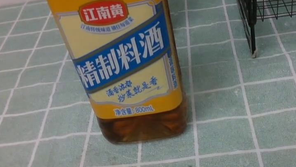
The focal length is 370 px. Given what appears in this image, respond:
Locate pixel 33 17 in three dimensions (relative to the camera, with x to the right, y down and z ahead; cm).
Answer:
(-16.1, -9.2, 55.0)

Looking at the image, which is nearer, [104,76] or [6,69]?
[104,76]

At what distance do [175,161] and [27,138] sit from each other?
0.477ft

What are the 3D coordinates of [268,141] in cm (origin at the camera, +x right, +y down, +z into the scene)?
(9.7, 4.6, 29.4)

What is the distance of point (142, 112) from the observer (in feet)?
0.97

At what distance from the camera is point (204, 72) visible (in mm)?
379

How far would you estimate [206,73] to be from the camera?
376 mm

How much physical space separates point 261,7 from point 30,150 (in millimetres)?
306

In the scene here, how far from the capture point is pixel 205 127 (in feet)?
1.05

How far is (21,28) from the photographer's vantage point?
1.746 ft

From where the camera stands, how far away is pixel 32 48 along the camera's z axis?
48.3 cm

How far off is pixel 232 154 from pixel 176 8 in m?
0.26

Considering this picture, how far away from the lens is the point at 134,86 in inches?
10.97

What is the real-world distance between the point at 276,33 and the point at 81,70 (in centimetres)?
23.7

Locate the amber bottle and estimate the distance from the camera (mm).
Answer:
(122, 53), 260 mm

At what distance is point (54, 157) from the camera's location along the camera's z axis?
0.33 metres

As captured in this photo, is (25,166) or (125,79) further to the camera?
(25,166)

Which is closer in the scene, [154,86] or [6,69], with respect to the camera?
[154,86]
